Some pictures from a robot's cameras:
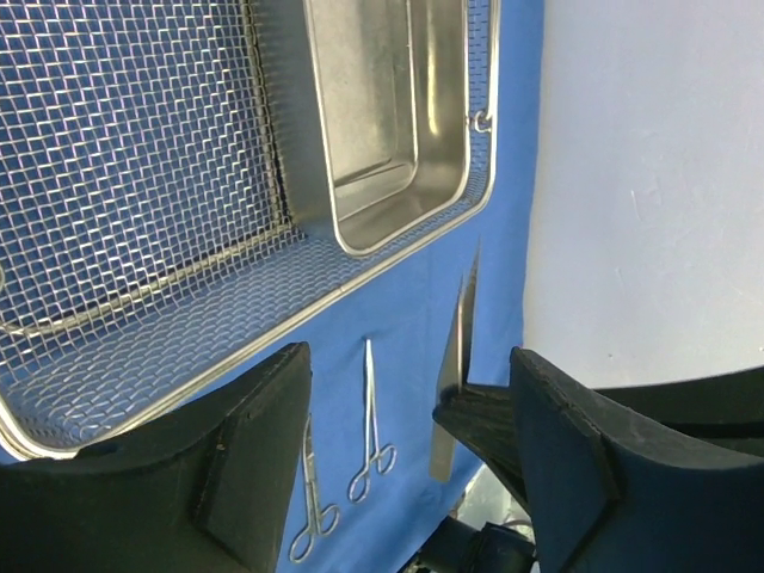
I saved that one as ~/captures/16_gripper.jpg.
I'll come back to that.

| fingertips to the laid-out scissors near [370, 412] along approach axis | 0.127 m |
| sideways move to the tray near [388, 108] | Left: 0.017 m |
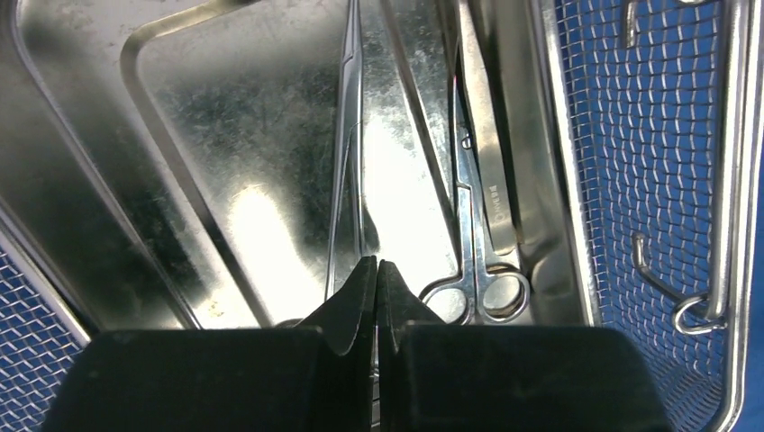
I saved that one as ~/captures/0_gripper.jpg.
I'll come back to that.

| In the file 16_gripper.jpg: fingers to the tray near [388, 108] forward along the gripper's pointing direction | 0.255 m |
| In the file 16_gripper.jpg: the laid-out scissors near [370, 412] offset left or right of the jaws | Left: 0.038 m |
